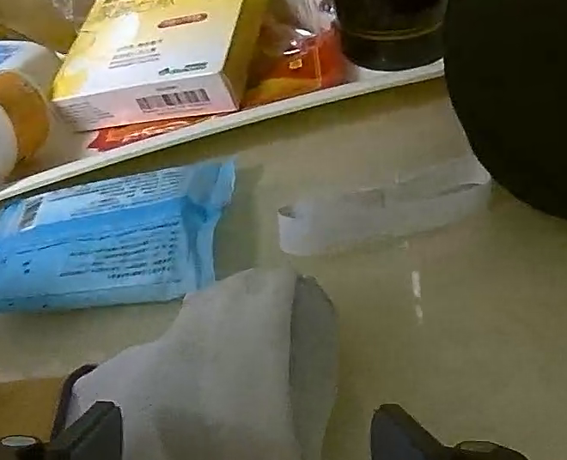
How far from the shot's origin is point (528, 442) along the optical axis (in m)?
0.178

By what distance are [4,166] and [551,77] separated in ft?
0.822

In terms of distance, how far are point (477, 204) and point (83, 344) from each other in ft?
0.539

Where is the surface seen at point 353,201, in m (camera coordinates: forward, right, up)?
(0.254, 0.028, 0.011)

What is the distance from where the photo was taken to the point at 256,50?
342mm

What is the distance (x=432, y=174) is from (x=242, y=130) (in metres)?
0.103

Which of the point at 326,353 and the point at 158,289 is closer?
the point at 326,353

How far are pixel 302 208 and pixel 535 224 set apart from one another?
3.60 inches

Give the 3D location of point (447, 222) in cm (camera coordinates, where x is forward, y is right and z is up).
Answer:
(24.5, 6.3, 0.3)

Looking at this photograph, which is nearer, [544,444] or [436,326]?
[544,444]

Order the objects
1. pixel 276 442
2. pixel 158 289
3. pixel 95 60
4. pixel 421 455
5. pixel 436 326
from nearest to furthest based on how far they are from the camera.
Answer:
pixel 421 455, pixel 276 442, pixel 436 326, pixel 158 289, pixel 95 60

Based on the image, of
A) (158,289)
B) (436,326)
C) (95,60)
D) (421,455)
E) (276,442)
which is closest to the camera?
(421,455)

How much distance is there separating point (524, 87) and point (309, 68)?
5.40 inches

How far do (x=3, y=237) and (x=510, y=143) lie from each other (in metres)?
0.229

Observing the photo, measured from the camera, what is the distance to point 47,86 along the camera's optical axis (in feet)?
1.145

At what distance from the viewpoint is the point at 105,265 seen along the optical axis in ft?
0.844

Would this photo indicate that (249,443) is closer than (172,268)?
Yes

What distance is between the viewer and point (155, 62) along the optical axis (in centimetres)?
32.1

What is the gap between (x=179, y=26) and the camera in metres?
0.333

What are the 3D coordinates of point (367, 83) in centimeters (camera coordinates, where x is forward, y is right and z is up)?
(30.0, 4.0, 7.0)

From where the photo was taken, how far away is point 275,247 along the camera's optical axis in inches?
10.13

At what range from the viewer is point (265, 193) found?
0.280 meters

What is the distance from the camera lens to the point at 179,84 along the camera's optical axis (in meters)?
0.310
